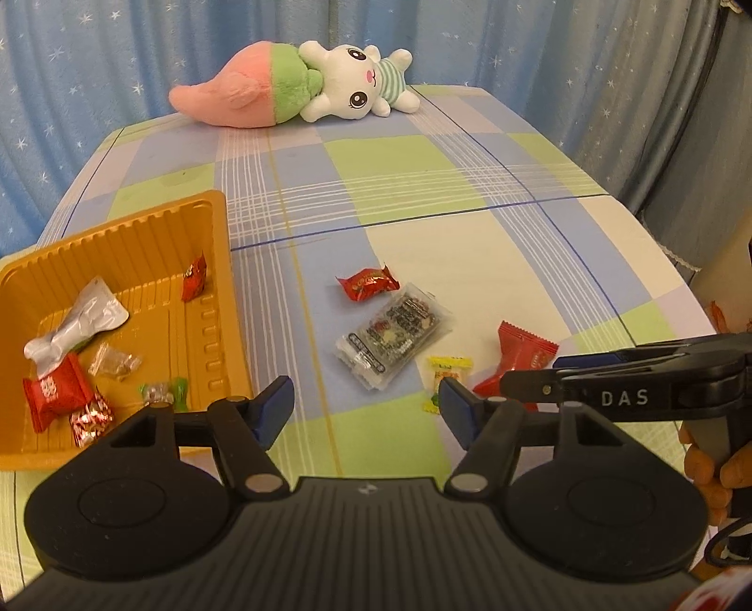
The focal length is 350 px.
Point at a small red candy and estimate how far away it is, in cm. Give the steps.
Location: (366, 283)
Opposite edges: (345, 291), (391, 275)
Size in pixels = sqrt((391 - 345)^2 + (291 - 275)^2) = 49 px
True size: about 4.0 cm
Distance = focal length * true size / size in pixels = 350 * 4.0 / 49 = 28.6 cm
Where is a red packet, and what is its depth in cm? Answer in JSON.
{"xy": [523, 351], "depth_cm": 23.3}
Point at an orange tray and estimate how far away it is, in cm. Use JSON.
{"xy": [142, 255], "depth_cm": 26.9}
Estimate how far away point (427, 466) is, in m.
0.21
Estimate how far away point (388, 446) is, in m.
0.22
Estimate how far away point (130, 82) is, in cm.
48.4
